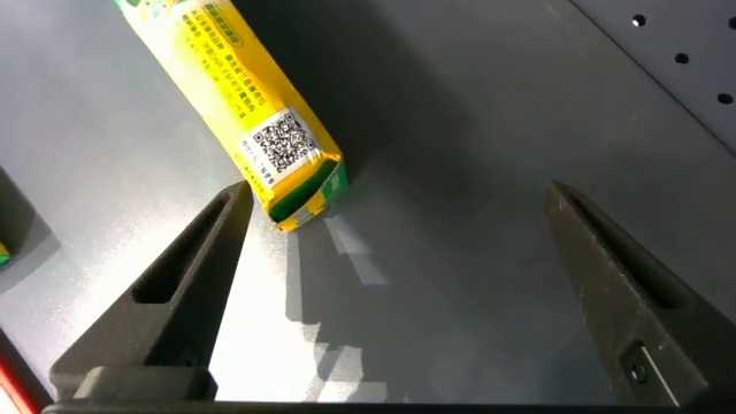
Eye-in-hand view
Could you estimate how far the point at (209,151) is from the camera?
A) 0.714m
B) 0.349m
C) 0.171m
C
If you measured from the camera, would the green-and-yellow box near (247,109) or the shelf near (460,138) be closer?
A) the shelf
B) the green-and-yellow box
B
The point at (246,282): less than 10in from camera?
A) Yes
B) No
A
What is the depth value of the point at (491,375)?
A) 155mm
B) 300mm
A
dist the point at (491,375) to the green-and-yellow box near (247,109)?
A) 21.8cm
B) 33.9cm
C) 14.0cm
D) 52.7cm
C
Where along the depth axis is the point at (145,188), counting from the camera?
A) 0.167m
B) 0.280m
A
